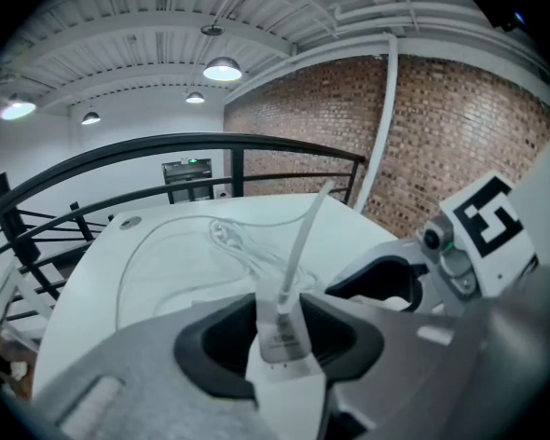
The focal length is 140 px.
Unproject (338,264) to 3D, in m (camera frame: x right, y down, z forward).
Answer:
(0.119, 0.082, 0.240)

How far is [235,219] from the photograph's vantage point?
35.0 centimetres

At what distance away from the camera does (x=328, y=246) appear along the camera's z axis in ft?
0.938

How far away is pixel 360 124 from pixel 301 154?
1054 mm

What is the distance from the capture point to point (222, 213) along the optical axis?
0.374 meters

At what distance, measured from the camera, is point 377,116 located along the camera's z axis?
1205 millimetres

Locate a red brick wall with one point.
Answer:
(453,129)

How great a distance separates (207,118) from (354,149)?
4.868 m

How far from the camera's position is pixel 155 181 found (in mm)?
3801

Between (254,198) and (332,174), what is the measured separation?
1.046 m

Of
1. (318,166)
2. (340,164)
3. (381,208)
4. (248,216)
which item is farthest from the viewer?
(318,166)

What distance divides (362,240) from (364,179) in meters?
1.513

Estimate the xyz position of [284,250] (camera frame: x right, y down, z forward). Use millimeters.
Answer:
(19, 58, 265)

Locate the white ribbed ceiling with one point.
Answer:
(136, 41)

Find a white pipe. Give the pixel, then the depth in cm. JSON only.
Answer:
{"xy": [382, 118], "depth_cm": 108.0}

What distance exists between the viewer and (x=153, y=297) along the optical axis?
0.143 m

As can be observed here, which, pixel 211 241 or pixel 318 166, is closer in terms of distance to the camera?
pixel 211 241

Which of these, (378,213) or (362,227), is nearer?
(362,227)

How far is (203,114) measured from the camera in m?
3.809

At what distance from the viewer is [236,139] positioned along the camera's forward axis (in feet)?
2.064
